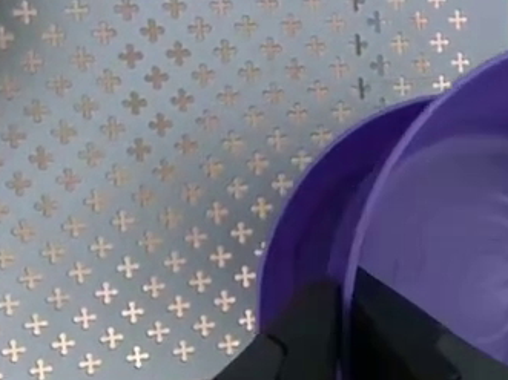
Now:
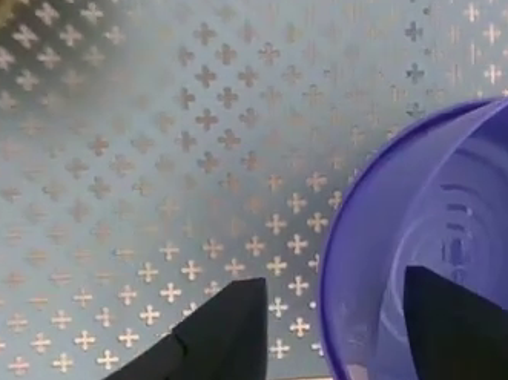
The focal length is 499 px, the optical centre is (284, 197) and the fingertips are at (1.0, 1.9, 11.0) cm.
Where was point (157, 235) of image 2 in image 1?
[87, 231]
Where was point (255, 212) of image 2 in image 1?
[193, 201]
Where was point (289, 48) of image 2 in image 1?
[221, 22]
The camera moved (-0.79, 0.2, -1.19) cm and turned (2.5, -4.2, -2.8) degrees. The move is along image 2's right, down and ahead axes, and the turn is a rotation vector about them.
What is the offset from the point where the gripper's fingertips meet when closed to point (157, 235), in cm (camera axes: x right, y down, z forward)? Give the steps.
Same point in image 1: (87, 231)
Lens distortion: small
With the camera's turn undone = (87, 231) rotated by (-2.5, 4.2, 2.8) degrees = (126, 243)
Parallax in x = 126 - 157 = -31 px
Pixels from centre = 126 - 284 = -158 px
Depth = (focal length * move right - pixels from centre * move ahead) / parallax = (499 * (-0.79) - (-158) * (-1.19)) / (-31) = (-394.21 - 188.02) / (-31) = -582.23 / (-31) = 18.8 cm
Right of the camera = (x - centre x) * depth / focal length = (157 - 284) * 18.8 / 499 = -4.8 cm
Down from the camera = (y - centre y) * depth / focal length = (235 - 197) * 18.8 / 499 = 1.4 cm
Offset = (right, down, depth) - fingertips = (-4.8, 1.4, 18.8) - (1.0, 1.9, 11.0) = (-5.8, -0.5, 7.8) cm
Between the fingers? no
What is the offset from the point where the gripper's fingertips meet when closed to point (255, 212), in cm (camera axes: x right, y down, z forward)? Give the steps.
Same point in image 1: (193, 201)
Lens distortion: small
With the camera's turn undone = (193, 201) rotated by (-2.5, 4.2, 2.8) degrees = (230, 219)
Parallax in x = 230 - 255 = -25 px
Pixels from centre = 230 - 284 = -54 px
Depth = (focal length * move right - pixels from centre * move ahead) / parallax = (499 * (-0.79) - (-54) * (-1.19)) / (-25) = (-394.21 - 64.26) / (-25) = -458.47 / (-25) = 18.3 cm
Right of the camera = (x - centre x) * depth / focal length = (255 - 284) * 18.3 / 499 = -1.1 cm
Down from the camera = (y - centre y) * depth / focal length = (212 - 197) * 18.3 / 499 = 0.6 cm
Offset = (right, down, depth) - fingertips = (-1.1, 0.6, 18.3) - (1.0, 1.9, 11.0) = (-2.1, -1.3, 7.3) cm
Between the fingers? no
